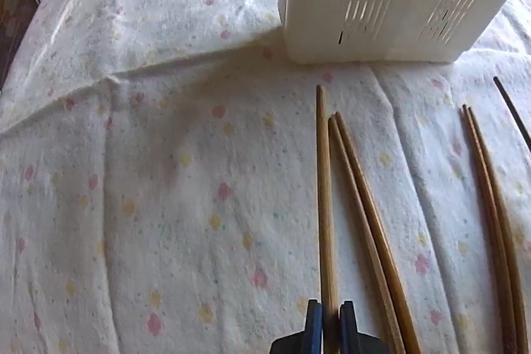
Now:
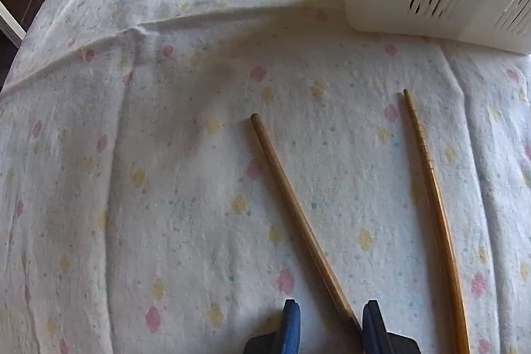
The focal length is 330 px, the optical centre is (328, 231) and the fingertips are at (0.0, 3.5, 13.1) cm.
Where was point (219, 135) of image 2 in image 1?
[192, 167]
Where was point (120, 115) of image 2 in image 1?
[105, 156]
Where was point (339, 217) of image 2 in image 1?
[297, 222]
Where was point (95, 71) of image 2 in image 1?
[77, 118]
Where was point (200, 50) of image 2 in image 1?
[167, 95]
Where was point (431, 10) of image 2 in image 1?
[358, 39]
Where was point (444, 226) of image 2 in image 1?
[376, 219]
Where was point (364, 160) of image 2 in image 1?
[312, 174]
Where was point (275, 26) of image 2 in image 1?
[229, 68]
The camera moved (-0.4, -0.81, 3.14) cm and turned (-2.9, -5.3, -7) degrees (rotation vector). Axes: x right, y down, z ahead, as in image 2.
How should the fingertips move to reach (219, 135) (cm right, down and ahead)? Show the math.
In image 1: (192, 167)
Lens distortion: too large to triangulate
Depth ≈ 13.8 cm
Right of the camera ≈ -4.9 cm
Down from the camera ≈ -4.3 cm
From the fingertips = (right, down, depth) - fingertips = (-4.9, -4.3, 13.8) - (0.0, 3.5, 13.1) = (-4.9, -7.8, 0.7) cm
Between the fingers? no
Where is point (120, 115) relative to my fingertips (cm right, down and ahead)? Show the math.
In image 1: (105, 156)
Lens distortion: too large to triangulate
Depth ≈ 13.6 cm
Right of the camera ≈ -10.6 cm
Down from the camera ≈ -5.9 cm
From the fingertips = (right, down, depth) - fingertips = (-10.6, -5.9, 13.6) - (0.0, 3.5, 13.1) = (-10.6, -9.4, 0.5) cm
Between the fingers? no
